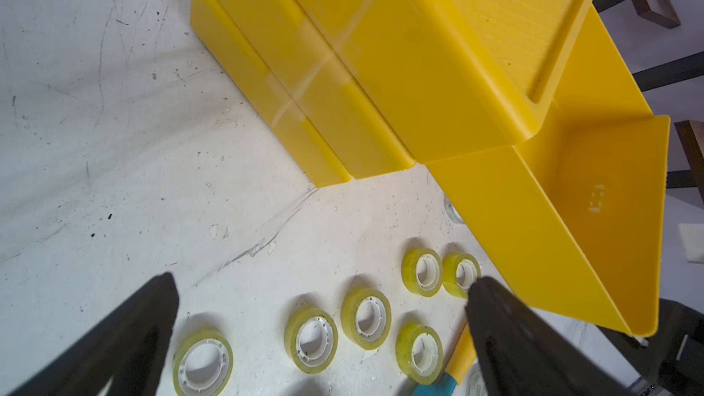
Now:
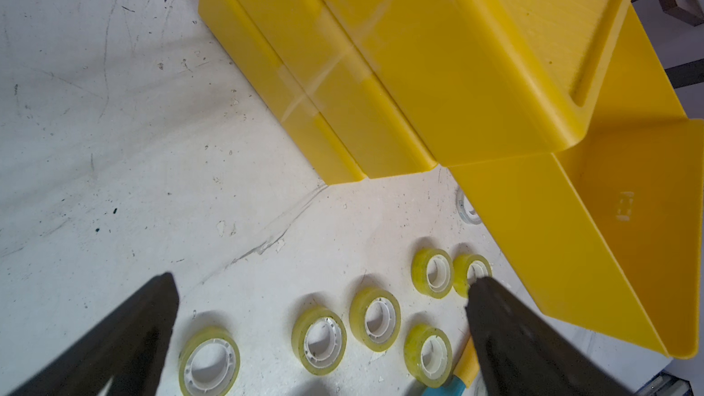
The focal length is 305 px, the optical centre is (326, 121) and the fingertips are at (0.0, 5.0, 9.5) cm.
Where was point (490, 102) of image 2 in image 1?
[456, 101]
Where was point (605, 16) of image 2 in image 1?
[565, 21]
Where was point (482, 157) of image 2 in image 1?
[453, 153]
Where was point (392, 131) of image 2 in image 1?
[373, 132]
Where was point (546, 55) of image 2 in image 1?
[505, 57]
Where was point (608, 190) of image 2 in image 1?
[581, 184]
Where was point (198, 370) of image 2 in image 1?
[192, 371]
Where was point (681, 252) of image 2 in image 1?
[644, 239]
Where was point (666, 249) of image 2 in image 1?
[631, 237]
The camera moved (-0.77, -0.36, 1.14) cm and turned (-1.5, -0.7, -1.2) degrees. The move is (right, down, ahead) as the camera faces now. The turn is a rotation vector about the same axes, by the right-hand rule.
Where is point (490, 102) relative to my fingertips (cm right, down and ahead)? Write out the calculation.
Same point in image 1: (456, 101)
Lens distortion: small
Without the rotation = (456, 101) rotated by (1.5, 0.7, 1.2) degrees = (461, 96)
Shift in x = 461 - 490 = -29 px
Pixels from centre = 461 - 326 = 135 px
Depth = (focal length · move right - pixels from centre · move ahead) / shift = (305 · (-0.77) - 135 · 1.14) / (-29) = (-234.85 - 153.9) / (-29) = -388.75 / (-29) = 13.4 cm
Right of the camera = (x - centre x) · depth / focal length = (490 - 326) · 13.4 / 305 = 7.2 cm
Down from the camera = (y - centre y) · depth / focal length = (102 - 121) · 13.4 / 305 = -0.8 cm
From the fingertips = (right, down, depth) - fingertips = (7.2, -0.8, 13.4) - (0.0, 5.0, 9.5) = (7.2, -5.8, 3.9) cm
Would the fingertips close on that exact spot? no
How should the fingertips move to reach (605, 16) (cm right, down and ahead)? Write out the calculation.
Same point in image 1: (565, 21)
Lens distortion: small
Without the rotation = (565, 21) rotated by (1.5, 0.7, 1.2) degrees = (575, 16)
Shift in x = 575 - 605 = -30 px
Pixels from centre = 575 - 326 = 249 px
Depth = (focal length · move right - pixels from centre · move ahead) / shift = (305 · (-0.77) - 249 · 1.14) / (-30) = (-234.85 - 283.86) / (-30) = -518.71 / (-30) = 17.3 cm
Right of the camera ≈ 15.9 cm
Down from the camera ≈ -5.6 cm
From the fingertips = (right, down, depth) - fingertips = (15.9, -5.6, 17.3) - (0.0, 5.0, 9.5) = (15.9, -10.6, 7.8) cm
Would the fingertips close on that exact spot? no
